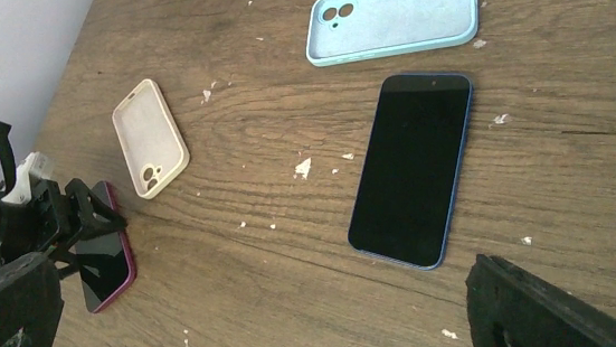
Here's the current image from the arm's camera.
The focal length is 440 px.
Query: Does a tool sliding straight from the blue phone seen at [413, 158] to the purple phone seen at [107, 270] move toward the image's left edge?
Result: Yes
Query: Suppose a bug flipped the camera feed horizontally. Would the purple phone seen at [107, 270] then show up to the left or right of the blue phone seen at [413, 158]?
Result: Right
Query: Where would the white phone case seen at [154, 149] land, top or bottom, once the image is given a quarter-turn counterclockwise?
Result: Bottom
